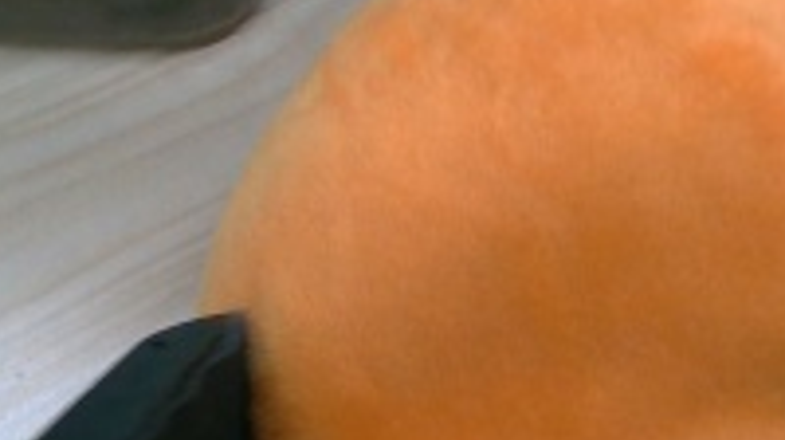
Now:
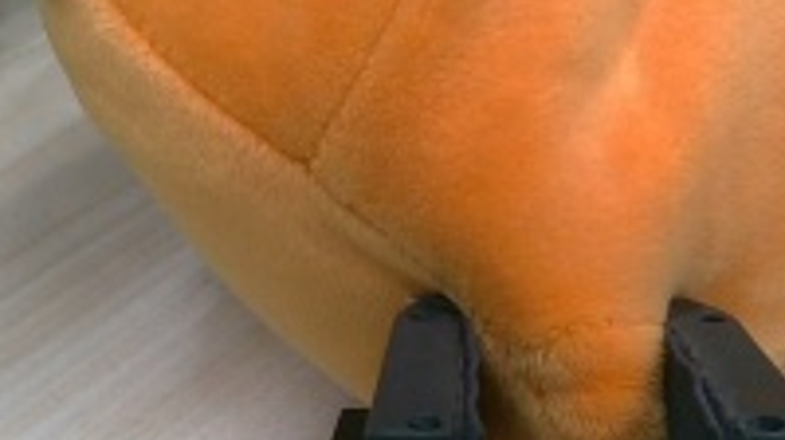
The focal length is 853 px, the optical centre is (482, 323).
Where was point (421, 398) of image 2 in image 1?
on the gripper
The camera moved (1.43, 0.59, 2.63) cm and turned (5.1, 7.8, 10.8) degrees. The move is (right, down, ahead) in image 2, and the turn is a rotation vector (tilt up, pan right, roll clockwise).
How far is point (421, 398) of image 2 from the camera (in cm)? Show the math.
In image 1: it moves with the camera, so can't triangulate
Estimated depth ≈ 7.9 cm
